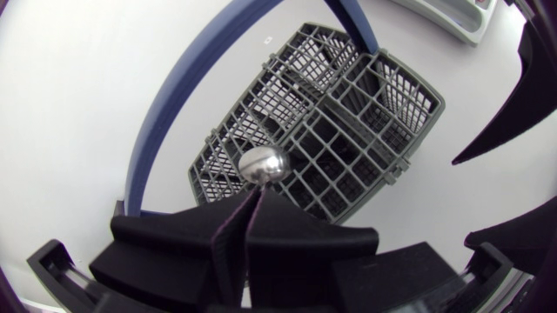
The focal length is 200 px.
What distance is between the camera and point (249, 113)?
0.575 feet

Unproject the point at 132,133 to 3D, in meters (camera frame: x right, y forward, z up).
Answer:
(-0.515, 0.610, 0.031)

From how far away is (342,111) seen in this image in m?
0.132

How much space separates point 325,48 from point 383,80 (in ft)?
0.195

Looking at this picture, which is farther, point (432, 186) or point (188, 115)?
point (188, 115)

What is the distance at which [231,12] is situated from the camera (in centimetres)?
6.2

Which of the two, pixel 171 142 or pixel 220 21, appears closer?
pixel 220 21

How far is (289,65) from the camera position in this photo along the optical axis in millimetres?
166

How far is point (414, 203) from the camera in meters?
0.172

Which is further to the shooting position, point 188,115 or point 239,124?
point 188,115

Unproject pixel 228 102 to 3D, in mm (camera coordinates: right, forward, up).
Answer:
(-87, 398, 82)

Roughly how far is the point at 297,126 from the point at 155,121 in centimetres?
9.6

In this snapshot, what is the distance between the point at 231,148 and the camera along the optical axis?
183 millimetres

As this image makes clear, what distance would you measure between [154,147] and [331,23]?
33.9 centimetres

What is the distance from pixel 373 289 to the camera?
28 millimetres

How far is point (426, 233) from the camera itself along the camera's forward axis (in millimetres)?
153

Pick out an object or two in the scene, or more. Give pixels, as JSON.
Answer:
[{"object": "blue hoop handle", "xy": [177, 79]}]

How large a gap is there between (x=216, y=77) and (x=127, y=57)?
0.314 meters
